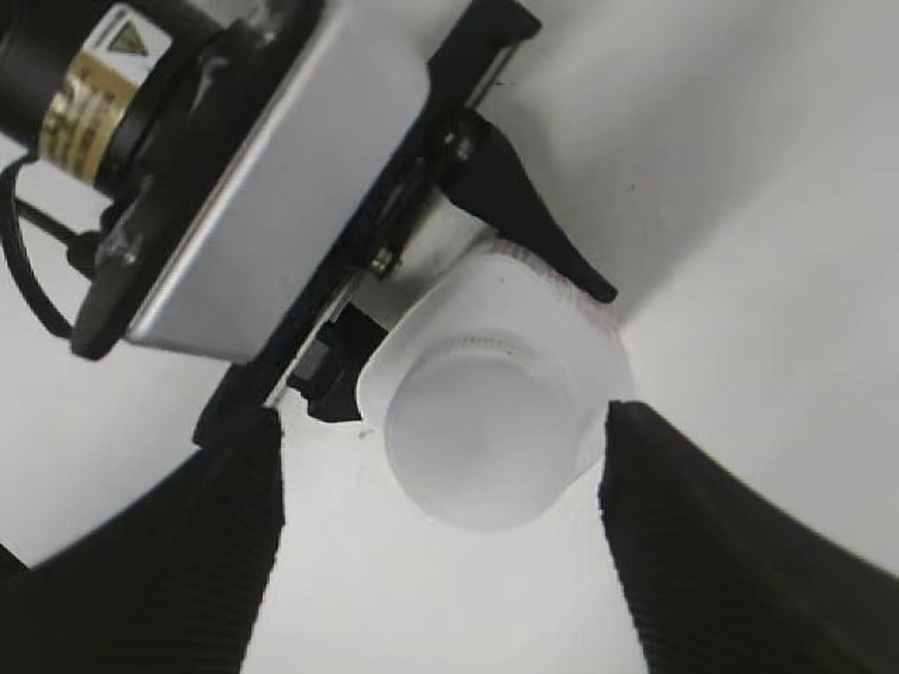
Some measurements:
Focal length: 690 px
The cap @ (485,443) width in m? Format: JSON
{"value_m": 0.037}
